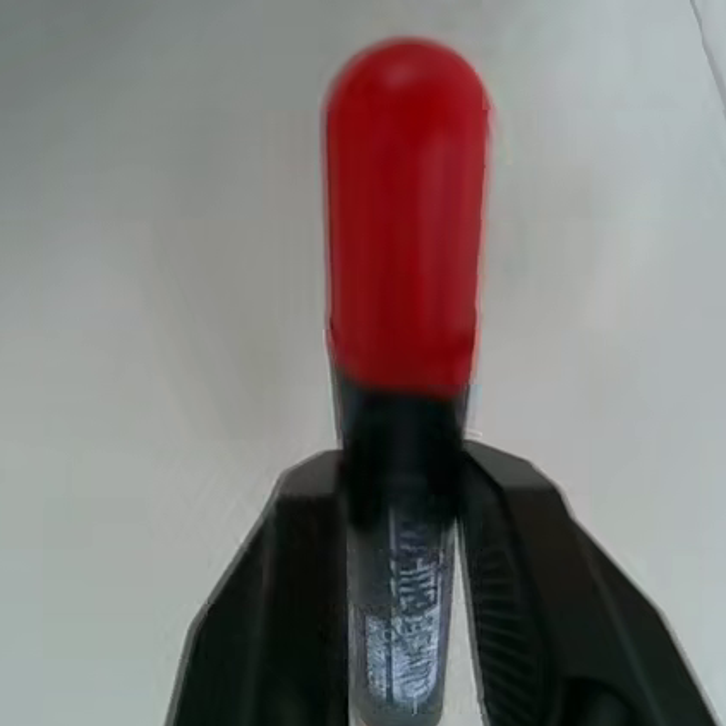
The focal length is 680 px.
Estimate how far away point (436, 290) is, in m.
0.073
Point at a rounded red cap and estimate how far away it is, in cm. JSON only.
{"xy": [409, 102], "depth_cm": 6.5}
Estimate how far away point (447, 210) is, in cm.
7.0
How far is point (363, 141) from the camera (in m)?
0.067
